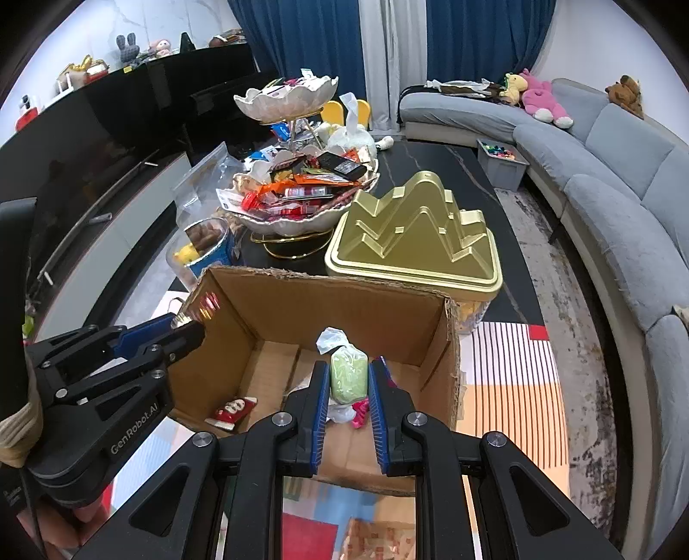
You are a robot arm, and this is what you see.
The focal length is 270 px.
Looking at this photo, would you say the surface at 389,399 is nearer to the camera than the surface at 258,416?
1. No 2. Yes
2
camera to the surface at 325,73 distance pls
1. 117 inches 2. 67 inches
2
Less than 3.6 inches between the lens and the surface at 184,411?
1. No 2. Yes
1
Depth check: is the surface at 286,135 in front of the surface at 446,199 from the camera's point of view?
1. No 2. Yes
1
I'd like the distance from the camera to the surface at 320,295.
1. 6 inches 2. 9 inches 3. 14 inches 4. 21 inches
2
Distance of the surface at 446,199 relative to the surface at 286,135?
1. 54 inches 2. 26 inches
2
